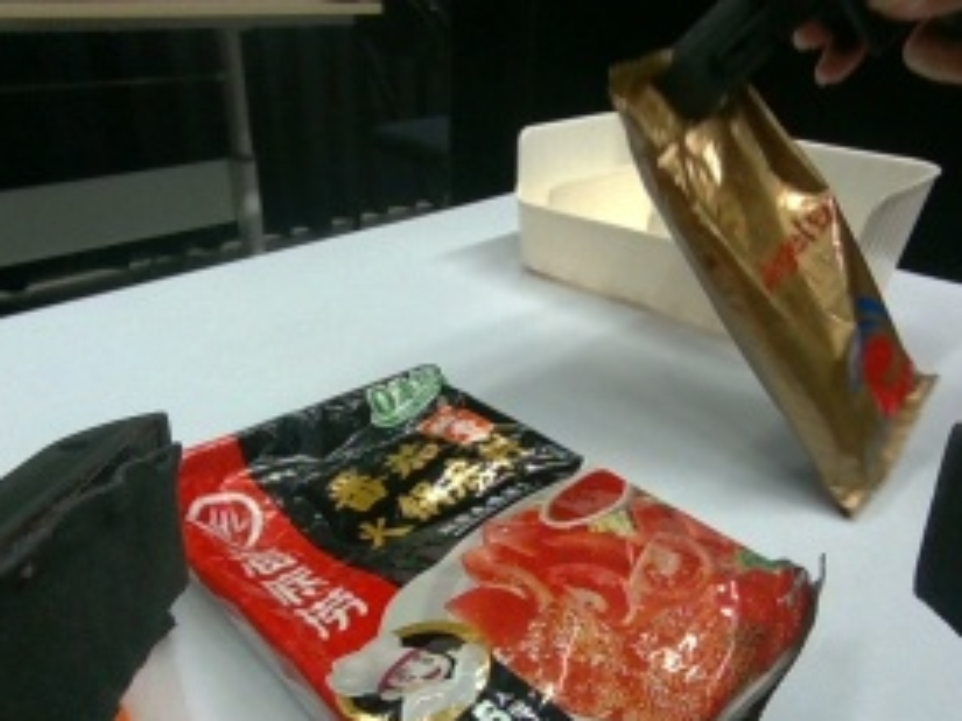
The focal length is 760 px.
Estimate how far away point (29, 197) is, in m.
1.569
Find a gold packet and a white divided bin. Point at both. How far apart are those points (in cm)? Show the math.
Gold packet: pixel (743, 201), depth ≈ 28.3 cm
White divided bin: pixel (596, 236), depth ≈ 47.2 cm
Difference in the image plane ≈ 4.2 cm
Depth difference = 47.2 - 28.3 = 18.9 cm
Straight-line distance = √(difference in the image plane² + depth difference²) = √(4.2² + 18.9²) = 19.4 cm
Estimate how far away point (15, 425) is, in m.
0.343
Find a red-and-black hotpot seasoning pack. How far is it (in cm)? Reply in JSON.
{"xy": [536, 638], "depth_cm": 19.2}
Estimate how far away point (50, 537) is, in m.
0.066
